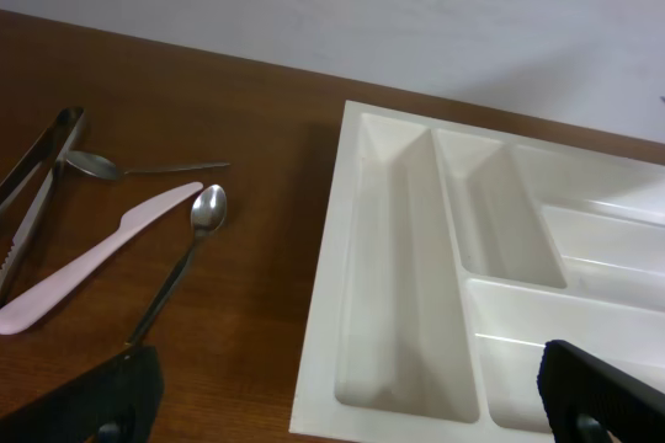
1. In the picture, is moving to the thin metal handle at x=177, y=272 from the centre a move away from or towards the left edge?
Towards.
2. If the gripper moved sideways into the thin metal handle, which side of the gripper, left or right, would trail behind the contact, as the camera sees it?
Right.
